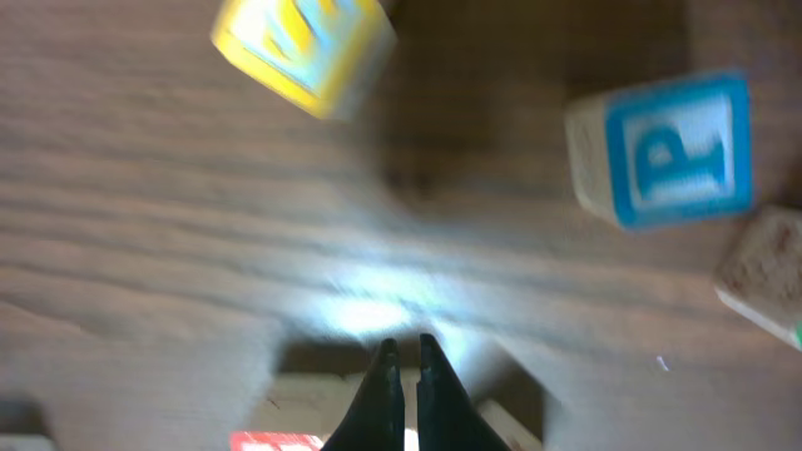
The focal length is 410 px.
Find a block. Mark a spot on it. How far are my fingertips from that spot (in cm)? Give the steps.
Where the fingertips would meet: pixel (396, 373), depth ≈ 9.5 cm
Block: pixel (658, 135), depth ≈ 9.1 cm
Ahead = object depth − fingertip depth = 9.1 − 9.5 = -0.4 cm
Right of the fingertips ≈ 5.9 cm
Down from the fingertips ≈ -5.5 cm
Distance = √(ahead² + right² + down²) = √((-0.4)² + 5.9² + (-5.5)²) = 8.1 cm
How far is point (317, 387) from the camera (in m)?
0.142
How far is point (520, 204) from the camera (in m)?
0.127
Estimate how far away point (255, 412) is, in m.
0.132
